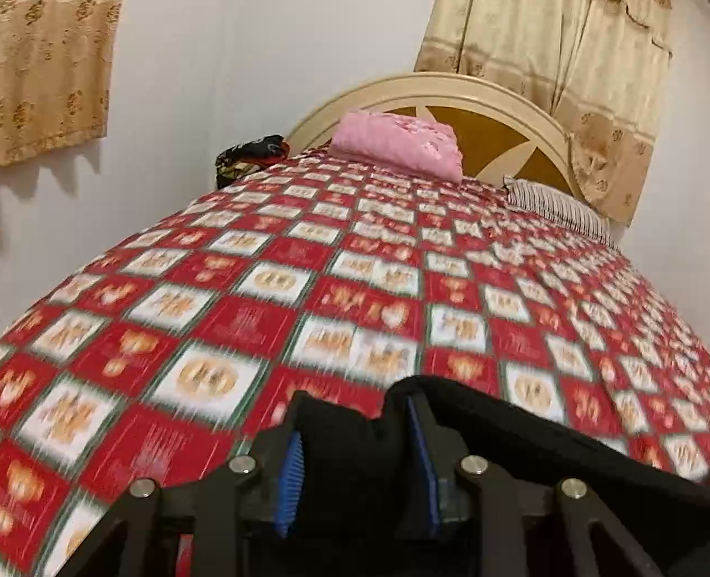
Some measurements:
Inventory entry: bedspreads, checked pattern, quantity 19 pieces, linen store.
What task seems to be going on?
Handling a black cloth over a bed
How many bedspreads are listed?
19 pieces
depth check: pixel column 617, row 287 beyond the striped pillow located at column 561, row 201?
No.
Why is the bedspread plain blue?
It isn't; it's red and white checked.
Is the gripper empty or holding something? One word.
Holding
